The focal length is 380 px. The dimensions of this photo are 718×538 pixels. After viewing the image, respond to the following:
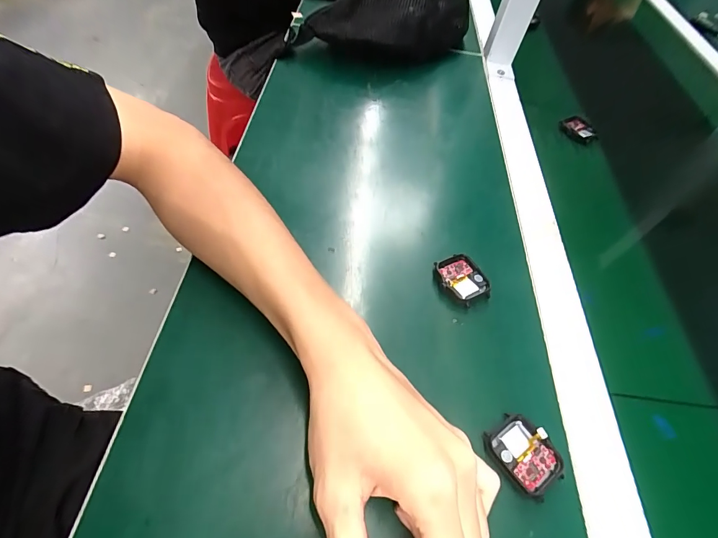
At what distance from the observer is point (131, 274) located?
115.7cm

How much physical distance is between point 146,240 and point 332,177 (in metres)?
1.12

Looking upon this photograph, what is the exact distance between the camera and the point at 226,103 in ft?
3.53

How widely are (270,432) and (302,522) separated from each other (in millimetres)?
56

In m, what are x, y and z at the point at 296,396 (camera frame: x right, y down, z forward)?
(-0.043, 0.089, 0.265)

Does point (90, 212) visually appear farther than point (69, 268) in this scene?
Yes

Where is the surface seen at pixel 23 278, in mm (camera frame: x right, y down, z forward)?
(-959, 28, 1096)

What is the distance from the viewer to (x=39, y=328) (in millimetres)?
1035

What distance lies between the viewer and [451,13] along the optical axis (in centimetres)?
54.7

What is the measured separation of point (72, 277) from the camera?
1140 mm

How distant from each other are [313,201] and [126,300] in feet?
3.19

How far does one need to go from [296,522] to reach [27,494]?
0.29 meters

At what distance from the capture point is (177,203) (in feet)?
0.98

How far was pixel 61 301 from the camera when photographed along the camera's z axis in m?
1.09

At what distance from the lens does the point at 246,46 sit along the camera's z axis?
0.93 meters

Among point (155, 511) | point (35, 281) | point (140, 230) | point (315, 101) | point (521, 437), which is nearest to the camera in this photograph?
point (155, 511)

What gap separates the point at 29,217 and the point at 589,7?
2.01 metres

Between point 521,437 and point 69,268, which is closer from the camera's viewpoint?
point 521,437

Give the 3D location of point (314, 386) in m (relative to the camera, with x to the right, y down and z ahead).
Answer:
(-0.026, 0.069, 0.225)

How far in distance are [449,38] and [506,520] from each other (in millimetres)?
627

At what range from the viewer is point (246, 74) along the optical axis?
94.7 cm

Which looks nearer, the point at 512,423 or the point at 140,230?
the point at 512,423

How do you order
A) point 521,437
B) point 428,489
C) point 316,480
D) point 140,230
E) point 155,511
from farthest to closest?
point 140,230 → point 521,437 → point 155,511 → point 316,480 → point 428,489
